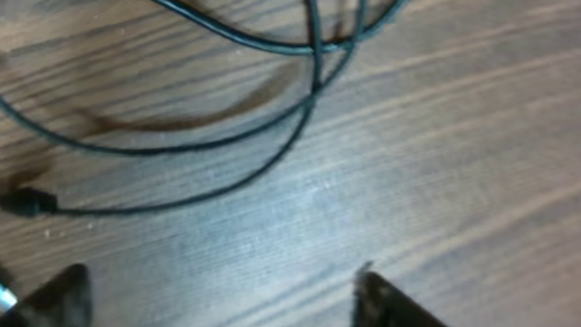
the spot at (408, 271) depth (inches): 9.9
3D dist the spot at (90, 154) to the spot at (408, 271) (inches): 6.8
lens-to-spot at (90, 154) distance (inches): 7.4
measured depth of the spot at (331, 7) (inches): 7.1
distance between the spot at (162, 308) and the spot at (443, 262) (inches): 5.8
